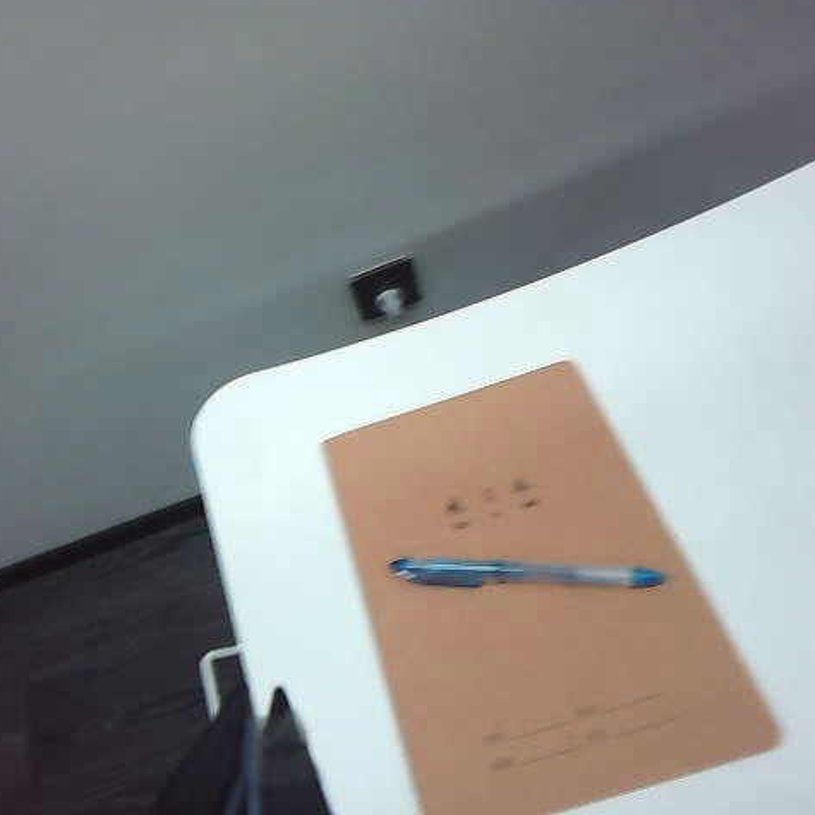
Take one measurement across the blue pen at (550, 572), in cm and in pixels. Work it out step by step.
Real span ≈ 14.8 cm
Opposite edges: (393, 572), (659, 572)
Span in the image = 659 − 393 = 266 px
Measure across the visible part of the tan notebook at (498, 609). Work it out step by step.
Real span ≈ 17.6 cm
Opposite edges: (379, 649), (678, 550)
Span in the image = √((678 − 379)² + (649 − 550)²) = 315 px
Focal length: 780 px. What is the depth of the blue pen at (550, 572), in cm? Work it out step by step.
Depth = focal length × real span ÷ span in the image = 780 × 14.8 ÷ 266 = 43.4 cm
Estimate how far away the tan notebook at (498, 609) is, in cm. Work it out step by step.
Depth = focal length × real span ÷ span in the image = 780 × 17.6 ÷ 315 = 43.6 cm
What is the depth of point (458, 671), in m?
0.430
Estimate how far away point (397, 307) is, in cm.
108.3
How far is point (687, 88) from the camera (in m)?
0.926
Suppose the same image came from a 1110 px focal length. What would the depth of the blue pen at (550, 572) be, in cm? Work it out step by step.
Depth = focal length × real span ÷ span in the image = 1110 × 14.8 ÷ 266 = 61.8 cm
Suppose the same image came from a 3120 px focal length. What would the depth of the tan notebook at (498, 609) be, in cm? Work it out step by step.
Depth = focal length × real span ÷ span in the image = 3120 × 17.6 ÷ 315 = 174.3 cm
